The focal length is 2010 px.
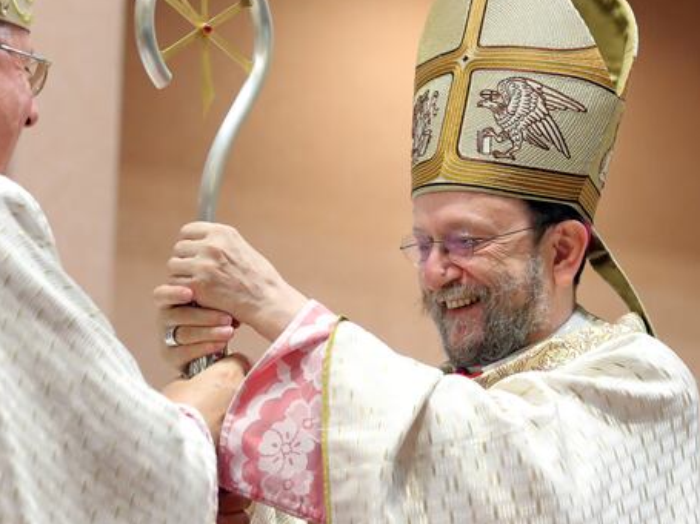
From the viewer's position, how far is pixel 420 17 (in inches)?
242

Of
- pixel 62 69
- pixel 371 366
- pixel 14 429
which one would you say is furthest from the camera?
pixel 62 69

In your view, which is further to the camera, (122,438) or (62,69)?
(62,69)

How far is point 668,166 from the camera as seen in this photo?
6.63 metres

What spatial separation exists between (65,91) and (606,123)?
1442mm

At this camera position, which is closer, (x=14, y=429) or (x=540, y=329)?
(x=14, y=429)

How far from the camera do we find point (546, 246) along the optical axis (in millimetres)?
3723

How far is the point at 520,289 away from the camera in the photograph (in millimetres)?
3653

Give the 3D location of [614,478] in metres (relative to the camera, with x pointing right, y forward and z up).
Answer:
(0.44, 3.37, -0.36)

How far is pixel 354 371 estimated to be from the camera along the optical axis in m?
3.24

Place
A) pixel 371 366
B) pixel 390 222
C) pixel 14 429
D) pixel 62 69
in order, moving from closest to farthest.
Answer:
pixel 14 429
pixel 371 366
pixel 62 69
pixel 390 222

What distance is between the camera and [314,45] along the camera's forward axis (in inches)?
236

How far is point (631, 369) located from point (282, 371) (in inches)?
25.8

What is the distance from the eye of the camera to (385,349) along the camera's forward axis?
332 centimetres

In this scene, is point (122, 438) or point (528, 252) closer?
point (122, 438)

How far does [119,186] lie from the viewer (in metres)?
5.71

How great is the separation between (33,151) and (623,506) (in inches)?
72.9

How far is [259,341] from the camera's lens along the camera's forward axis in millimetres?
5707

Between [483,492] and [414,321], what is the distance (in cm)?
287

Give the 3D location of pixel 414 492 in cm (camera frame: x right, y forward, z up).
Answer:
(10, 323, -37)

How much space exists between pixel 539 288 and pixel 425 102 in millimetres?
464

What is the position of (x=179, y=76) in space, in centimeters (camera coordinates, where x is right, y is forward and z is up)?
(-49, 572, 53)

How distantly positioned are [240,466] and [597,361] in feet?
2.34
